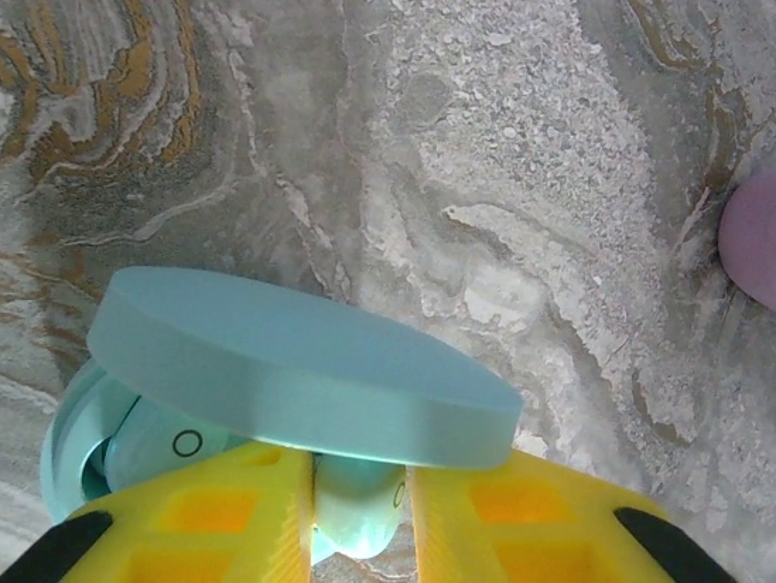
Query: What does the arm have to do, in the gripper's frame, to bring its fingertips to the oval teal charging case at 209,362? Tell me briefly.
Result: The fingertips need to go 0.7 in left, 1.3 in up and 0.7 in back.
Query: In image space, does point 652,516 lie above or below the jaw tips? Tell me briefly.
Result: In the picture, point 652,516 is below the jaw tips.
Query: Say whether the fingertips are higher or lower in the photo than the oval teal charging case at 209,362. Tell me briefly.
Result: In the photo, the fingertips appear lower than the oval teal charging case at 209,362.
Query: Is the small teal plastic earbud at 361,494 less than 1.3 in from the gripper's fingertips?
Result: Yep
